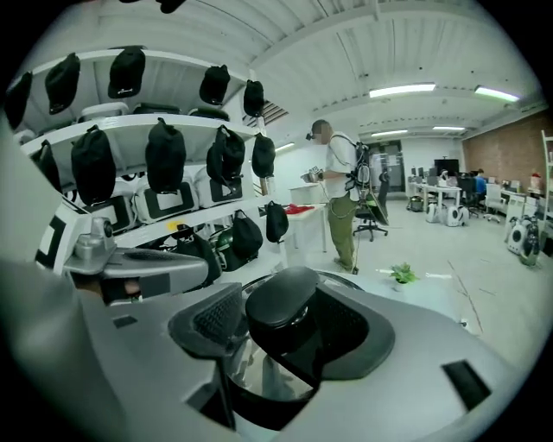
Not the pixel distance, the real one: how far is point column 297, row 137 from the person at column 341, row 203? 389.2 cm
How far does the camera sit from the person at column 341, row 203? 118.2 cm
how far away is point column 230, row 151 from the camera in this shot 49.8 cm
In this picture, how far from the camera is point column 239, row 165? 57.3 cm
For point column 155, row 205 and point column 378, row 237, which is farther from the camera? point column 378, row 237
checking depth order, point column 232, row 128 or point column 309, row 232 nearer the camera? point column 232, row 128
